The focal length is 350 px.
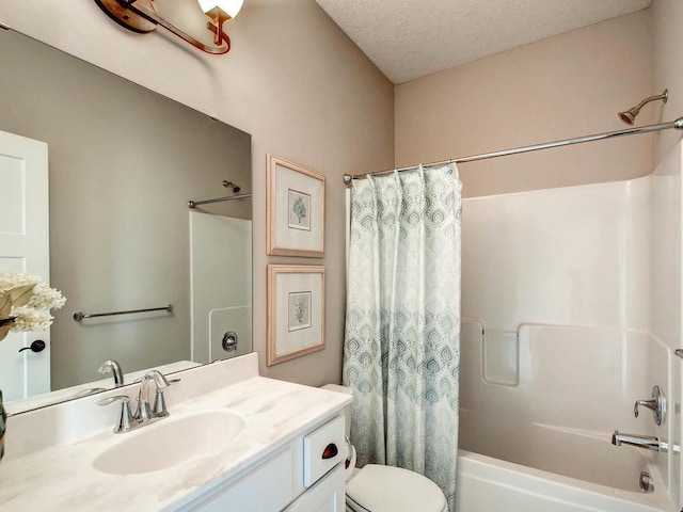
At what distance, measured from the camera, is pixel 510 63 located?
236 centimetres

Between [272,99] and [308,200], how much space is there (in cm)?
48

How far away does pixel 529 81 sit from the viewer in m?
2.30

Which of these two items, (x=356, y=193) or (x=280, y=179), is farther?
(x=356, y=193)

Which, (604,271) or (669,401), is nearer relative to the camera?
(669,401)

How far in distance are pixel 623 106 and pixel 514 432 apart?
6.61 feet

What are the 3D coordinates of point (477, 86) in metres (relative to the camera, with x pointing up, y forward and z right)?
(1.18, 2.48, 0.95)

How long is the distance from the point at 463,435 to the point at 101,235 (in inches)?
89.6

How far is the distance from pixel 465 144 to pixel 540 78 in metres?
0.58

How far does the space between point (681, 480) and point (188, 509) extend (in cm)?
151

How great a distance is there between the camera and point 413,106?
273 centimetres

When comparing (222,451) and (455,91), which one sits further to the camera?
(455,91)

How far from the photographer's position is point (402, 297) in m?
1.78

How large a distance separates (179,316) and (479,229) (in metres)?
1.85

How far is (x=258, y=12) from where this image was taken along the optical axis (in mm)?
1517

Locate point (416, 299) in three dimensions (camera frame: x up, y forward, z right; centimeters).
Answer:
(-21, 171, 36)

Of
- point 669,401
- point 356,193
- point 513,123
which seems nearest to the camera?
point 669,401

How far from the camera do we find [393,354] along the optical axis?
176 centimetres

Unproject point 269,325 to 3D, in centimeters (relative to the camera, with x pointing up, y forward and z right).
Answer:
(-30, 153, -31)

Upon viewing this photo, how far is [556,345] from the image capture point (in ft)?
6.75

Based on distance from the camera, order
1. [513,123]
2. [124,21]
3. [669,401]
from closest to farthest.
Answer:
[124,21] → [669,401] → [513,123]

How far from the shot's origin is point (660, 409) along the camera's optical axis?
149 centimetres

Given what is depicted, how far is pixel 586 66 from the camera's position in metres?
2.14
